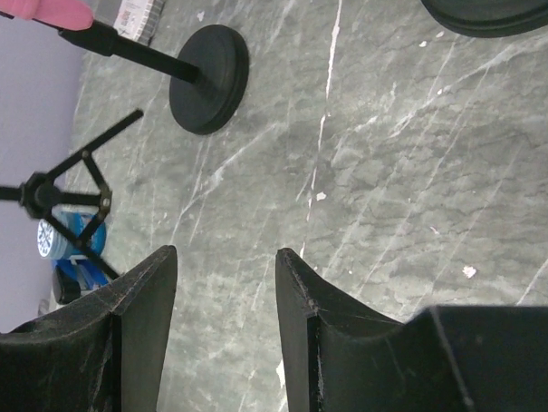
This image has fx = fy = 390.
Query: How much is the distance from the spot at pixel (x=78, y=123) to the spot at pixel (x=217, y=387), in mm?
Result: ~482 millimetres.
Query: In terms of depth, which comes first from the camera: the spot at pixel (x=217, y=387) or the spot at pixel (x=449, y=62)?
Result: The spot at pixel (x=449, y=62).
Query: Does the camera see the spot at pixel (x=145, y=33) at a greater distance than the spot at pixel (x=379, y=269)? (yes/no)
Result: Yes.
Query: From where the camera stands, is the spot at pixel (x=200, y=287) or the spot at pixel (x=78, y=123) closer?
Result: The spot at pixel (x=200, y=287).
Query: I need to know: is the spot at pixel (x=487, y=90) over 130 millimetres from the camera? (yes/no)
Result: Yes.
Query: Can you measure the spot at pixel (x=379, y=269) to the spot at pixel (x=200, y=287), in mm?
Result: ~189 millimetres.
